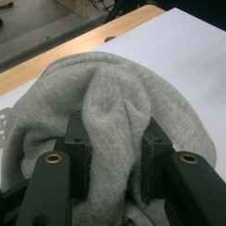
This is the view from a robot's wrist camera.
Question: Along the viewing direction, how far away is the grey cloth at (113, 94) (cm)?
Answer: It's roughly 9.4 cm from the lens.

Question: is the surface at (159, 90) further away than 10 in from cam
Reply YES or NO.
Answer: NO

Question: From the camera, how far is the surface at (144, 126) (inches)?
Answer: 3.6 in from the camera.

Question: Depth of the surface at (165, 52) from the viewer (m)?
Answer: 0.545 m or so.

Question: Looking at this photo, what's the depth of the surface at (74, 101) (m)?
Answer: It's roughly 0.109 m from the lens.

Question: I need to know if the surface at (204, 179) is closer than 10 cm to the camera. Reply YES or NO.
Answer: YES

